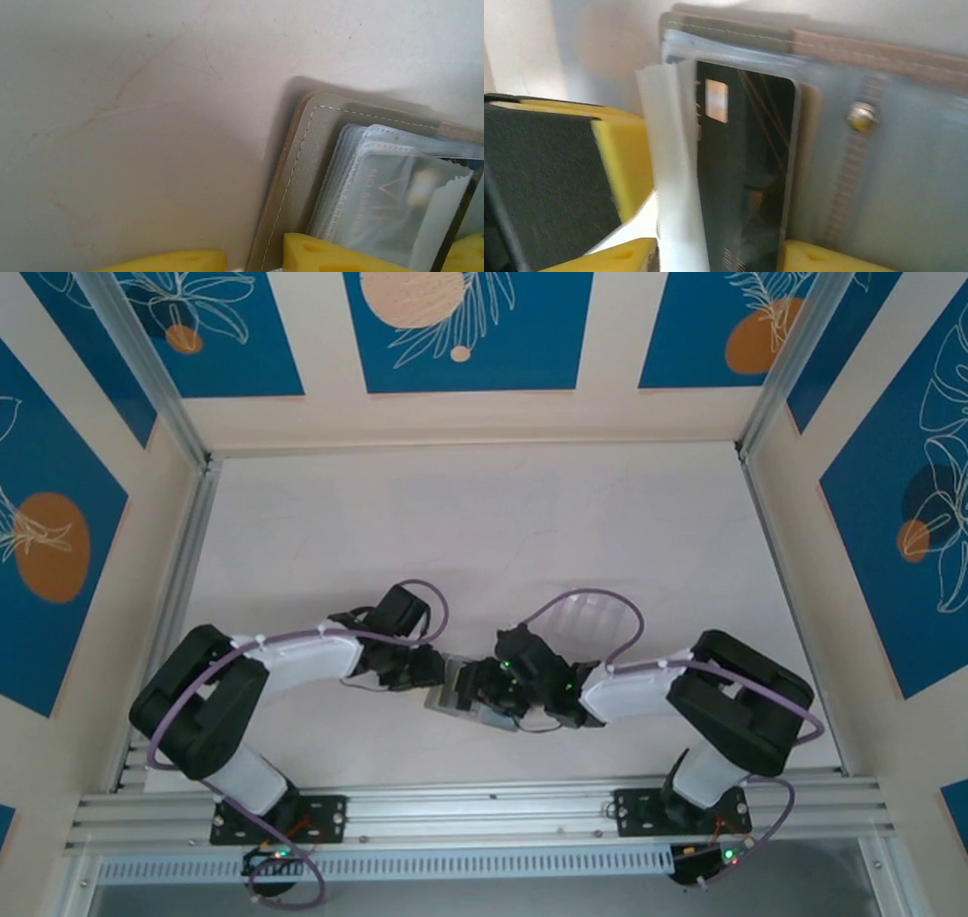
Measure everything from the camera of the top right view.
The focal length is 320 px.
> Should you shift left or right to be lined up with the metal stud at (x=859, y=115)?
right
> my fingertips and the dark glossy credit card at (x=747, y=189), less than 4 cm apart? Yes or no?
yes
